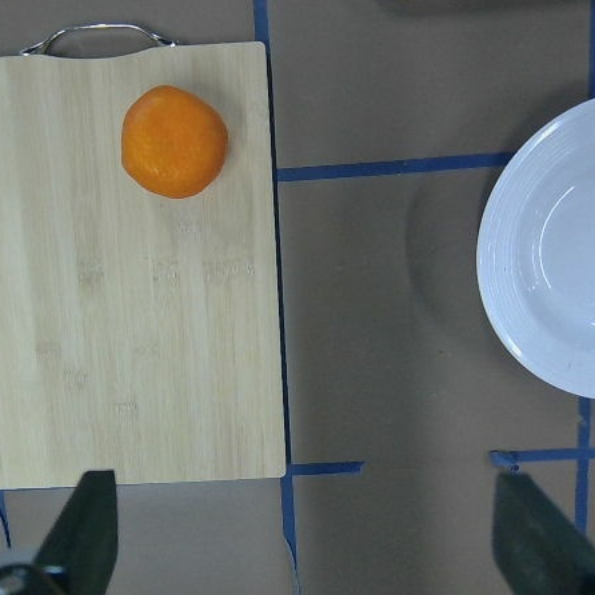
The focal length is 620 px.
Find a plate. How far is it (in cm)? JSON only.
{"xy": [574, 234], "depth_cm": 46.7}
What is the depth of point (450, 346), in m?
0.489
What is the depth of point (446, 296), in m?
0.482
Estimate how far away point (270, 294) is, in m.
0.471
